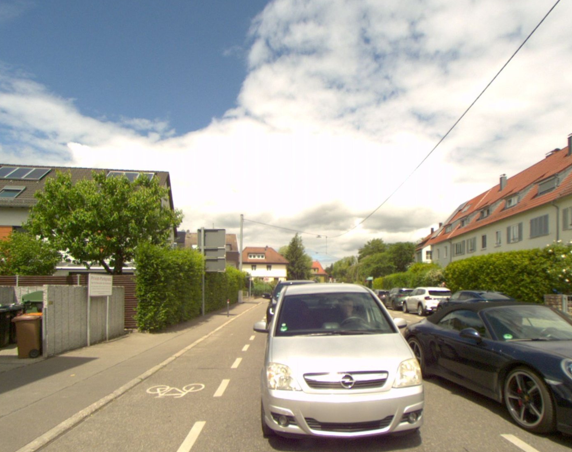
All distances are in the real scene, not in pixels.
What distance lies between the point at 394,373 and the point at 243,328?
1253 cm

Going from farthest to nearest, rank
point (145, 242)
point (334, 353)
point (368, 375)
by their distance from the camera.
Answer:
point (145, 242)
point (334, 353)
point (368, 375)

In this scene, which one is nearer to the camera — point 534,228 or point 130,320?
point 130,320

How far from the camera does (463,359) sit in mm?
4637

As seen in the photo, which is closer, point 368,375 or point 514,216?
point 368,375

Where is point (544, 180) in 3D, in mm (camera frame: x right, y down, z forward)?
(20221, -3309, 30347)

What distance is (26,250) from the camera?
17.8 meters

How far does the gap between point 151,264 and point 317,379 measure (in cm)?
1003

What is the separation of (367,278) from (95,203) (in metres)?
54.3

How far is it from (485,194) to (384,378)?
2068 inches

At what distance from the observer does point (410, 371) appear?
345 centimetres

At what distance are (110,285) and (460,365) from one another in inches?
370

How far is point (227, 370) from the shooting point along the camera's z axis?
24.1 ft

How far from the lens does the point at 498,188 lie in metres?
45.5

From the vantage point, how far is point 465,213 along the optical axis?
49.6 metres

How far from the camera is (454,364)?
4847 mm

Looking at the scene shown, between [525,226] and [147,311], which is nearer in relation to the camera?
[147,311]

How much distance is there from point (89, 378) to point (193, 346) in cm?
380

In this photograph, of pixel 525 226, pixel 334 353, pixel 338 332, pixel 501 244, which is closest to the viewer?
pixel 334 353

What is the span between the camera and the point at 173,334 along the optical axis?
1281cm

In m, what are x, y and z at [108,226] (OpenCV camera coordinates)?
(-5.97, 0.08, 12.68)

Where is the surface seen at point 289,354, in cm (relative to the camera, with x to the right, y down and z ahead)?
(3, 135, 372)

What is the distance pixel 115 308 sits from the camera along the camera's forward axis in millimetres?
11104
